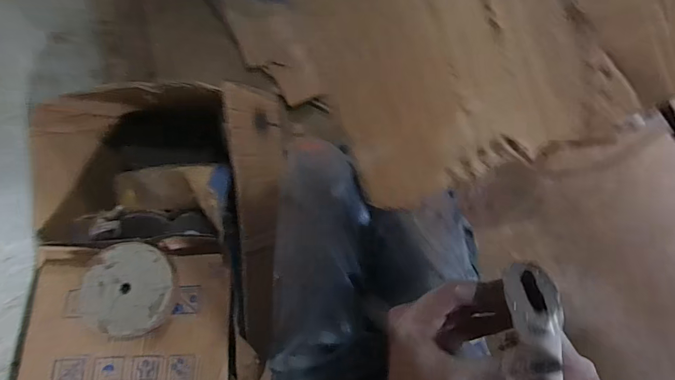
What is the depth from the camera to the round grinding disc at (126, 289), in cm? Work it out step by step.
Edges: (80, 289), (175, 289)
Physical span across the view ≈ 15.7 cm
Span in pixels = 175 - 80 = 95 px
Focal length ≈ 390 px
Depth = focal length * physical span / span in pixels = 390 * 15.7 / 95 = 64.5 cm
